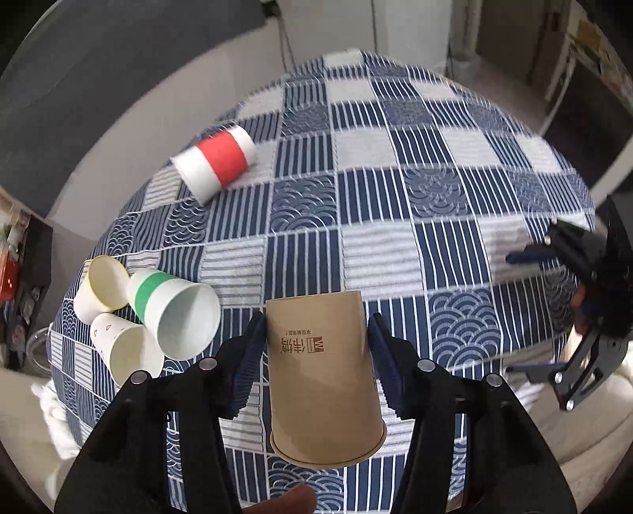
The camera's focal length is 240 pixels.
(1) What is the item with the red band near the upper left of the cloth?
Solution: A paper cup
(2) From this vantage point, how far off is the brown cup at pixel <323, 376>?
Solution: 10.1cm
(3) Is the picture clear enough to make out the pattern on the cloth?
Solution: Yes, the cloth's pattern is clear and the scene is fairly well lit.
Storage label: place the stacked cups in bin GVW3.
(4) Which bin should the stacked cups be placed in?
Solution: The stacked cups should go in bin GVW3.
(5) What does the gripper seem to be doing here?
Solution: Picking up a paper cup
(6) Judge whether the surface at <372, 174> lies more than 20cm away from the camera. (yes/no)
Solution: yes
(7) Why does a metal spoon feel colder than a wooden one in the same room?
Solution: Metal conducts heat away from your hand faster than wood does.
(8) depth from camera for the surface at <325, 358>
Solution: 10.3cm
